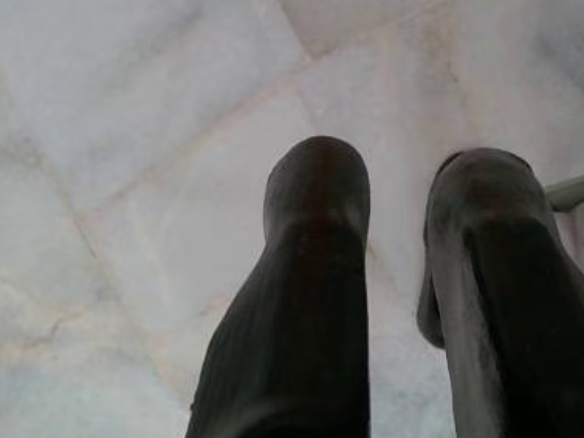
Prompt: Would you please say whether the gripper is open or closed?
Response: It is open.

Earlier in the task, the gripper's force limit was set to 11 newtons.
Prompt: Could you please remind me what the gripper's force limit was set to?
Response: The gripper's force limit was set to 11 newtons.

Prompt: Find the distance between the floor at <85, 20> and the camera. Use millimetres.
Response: Its depth is about 661 millimetres.

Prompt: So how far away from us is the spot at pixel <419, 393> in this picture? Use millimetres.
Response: Around 659 millimetres.

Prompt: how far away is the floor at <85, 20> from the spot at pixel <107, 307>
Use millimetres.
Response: Just about 298 millimetres.

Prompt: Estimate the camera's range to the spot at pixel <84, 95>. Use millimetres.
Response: I'd say 668 millimetres.

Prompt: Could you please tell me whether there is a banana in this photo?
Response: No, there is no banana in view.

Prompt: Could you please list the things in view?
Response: I can see two dark gripper fingers, a pale tiled surface with marble-like veins, and a greyish bar-like piece at the right edge.

